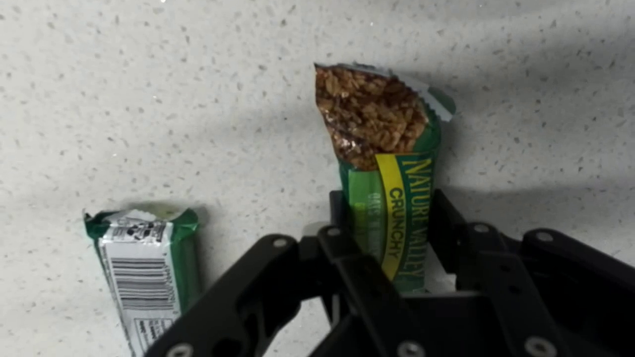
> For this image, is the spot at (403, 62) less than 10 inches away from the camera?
yes
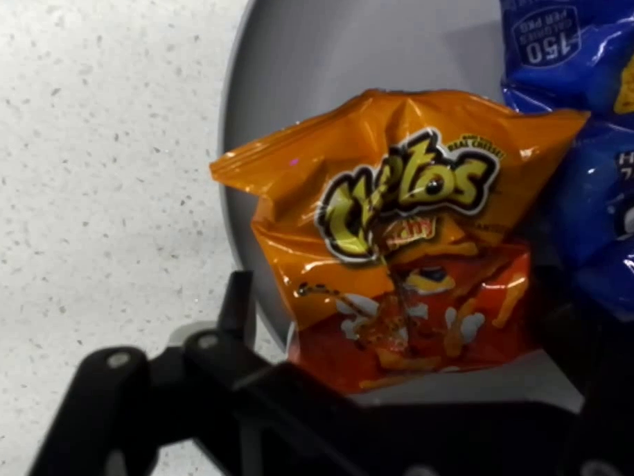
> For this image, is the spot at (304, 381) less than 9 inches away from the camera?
yes
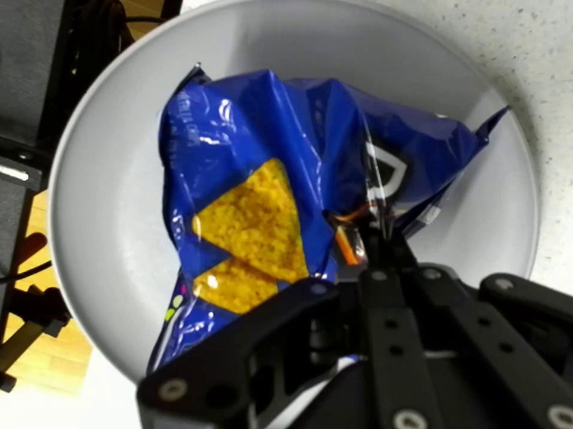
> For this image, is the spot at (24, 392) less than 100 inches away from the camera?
yes
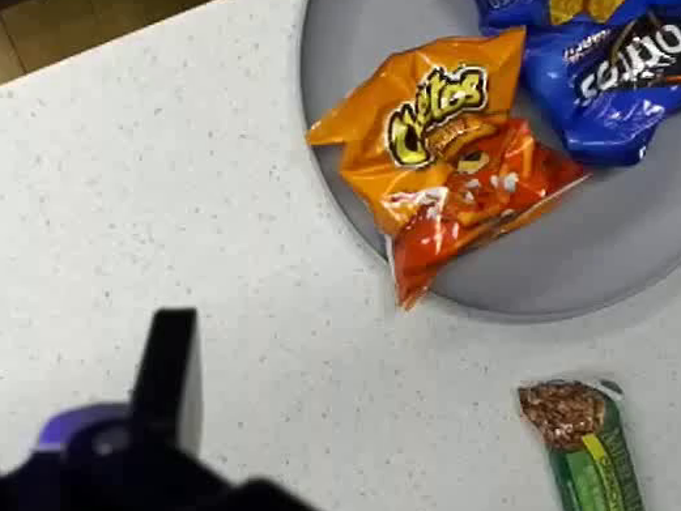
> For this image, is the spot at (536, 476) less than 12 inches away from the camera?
no
